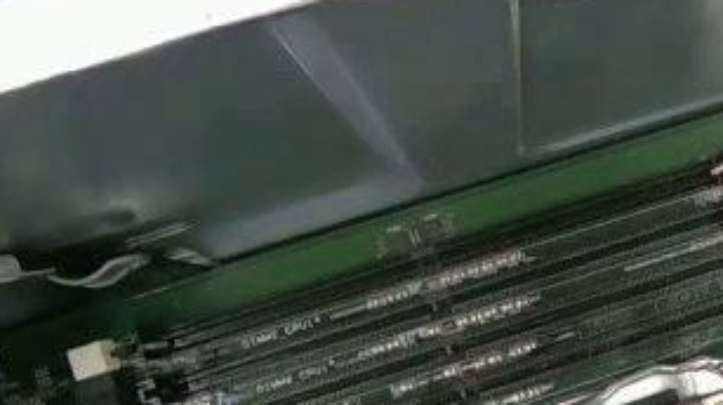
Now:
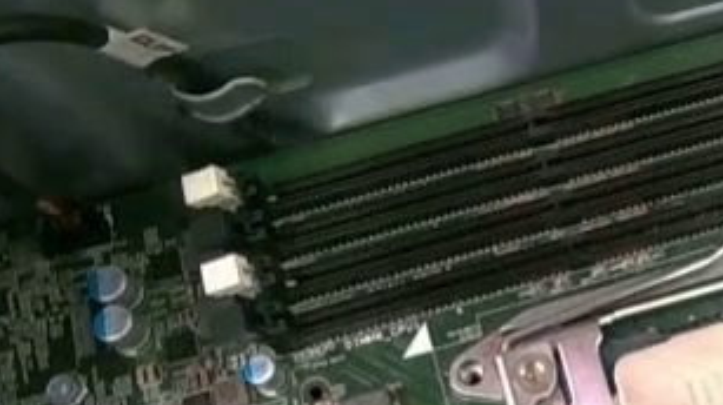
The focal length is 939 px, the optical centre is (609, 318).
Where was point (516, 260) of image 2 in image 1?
[411, 402]
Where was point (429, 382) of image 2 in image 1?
out of view
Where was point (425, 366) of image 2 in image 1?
out of view
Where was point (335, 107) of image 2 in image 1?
[218, 240]
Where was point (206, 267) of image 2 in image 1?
out of view
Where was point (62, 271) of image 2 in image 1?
out of view
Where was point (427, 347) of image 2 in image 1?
out of view
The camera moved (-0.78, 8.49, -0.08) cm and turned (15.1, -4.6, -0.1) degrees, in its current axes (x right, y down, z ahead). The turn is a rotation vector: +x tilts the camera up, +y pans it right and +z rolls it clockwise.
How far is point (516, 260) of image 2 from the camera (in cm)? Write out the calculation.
Same point in image 1: (411, 402)
Lens distortion: small
Without the rotation = (411, 402) rotated by (-15.1, 4.6, 0.1) degrees = (479, 660)
Shift in y = 660 - 260 = 400 px
Pixels from centre = 660 - 318 = 342 px
Depth = (focal length * move down - pixels from centre * move ahead) / shift = (939 * 8.49 - 342 * (-0.08)) / 400 = (7972.11 - (-27.36)) / 400 = 7999.47 / 400 = 20.0 cm
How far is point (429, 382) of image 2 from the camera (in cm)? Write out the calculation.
Same point in image 1: out of view, so can't triangulate
Estimated depth ≈ 19.5 cm
